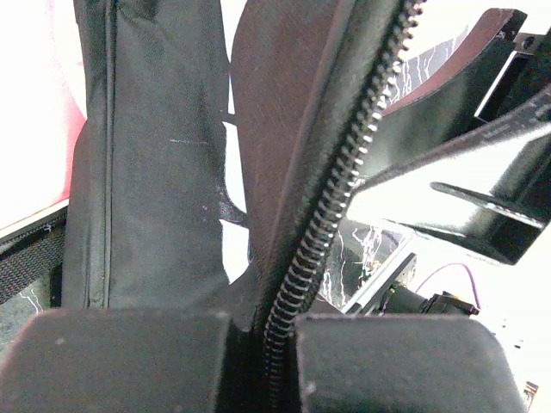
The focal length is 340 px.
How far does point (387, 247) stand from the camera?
549mm

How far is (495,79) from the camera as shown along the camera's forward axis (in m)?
0.175

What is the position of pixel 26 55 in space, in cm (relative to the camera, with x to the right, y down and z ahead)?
(-11.9, -7.3, 15.7)

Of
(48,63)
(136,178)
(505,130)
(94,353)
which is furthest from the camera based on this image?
(136,178)

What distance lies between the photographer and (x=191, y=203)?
255mm

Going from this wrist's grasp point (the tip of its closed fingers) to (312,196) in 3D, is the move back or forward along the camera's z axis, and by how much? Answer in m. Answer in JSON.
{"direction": "back", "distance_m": 0.083}

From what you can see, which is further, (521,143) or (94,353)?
(521,143)

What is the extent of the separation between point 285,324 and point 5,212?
0.172 m

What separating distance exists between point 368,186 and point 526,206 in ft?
0.227

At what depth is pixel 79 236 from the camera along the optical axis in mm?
198

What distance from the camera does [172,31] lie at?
19.8 cm

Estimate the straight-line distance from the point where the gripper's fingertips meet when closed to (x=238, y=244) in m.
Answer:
0.159

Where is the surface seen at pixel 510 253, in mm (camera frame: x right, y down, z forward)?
(101, 19, 144)

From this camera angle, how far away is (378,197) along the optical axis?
13.5cm

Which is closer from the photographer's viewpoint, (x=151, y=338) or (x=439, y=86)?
(x=151, y=338)

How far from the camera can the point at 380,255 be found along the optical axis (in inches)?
21.24

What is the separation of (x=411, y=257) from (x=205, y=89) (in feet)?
1.738

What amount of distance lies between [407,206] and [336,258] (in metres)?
0.307

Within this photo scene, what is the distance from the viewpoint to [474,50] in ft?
0.555

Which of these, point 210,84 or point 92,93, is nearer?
point 92,93

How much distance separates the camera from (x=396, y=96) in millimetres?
410

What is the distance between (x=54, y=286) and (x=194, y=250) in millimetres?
98

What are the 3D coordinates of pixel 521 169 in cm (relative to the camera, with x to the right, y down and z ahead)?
(10.0, -1.7, 13.6)

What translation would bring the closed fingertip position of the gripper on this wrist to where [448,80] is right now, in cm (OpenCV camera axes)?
(8.9, -8.5, 2.0)

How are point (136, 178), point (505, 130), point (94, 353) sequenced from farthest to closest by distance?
point (136, 178)
point (505, 130)
point (94, 353)

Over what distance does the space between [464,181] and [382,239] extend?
404 millimetres

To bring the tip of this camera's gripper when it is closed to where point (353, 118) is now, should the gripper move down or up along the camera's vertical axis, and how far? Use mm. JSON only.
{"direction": "up", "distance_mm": 36}
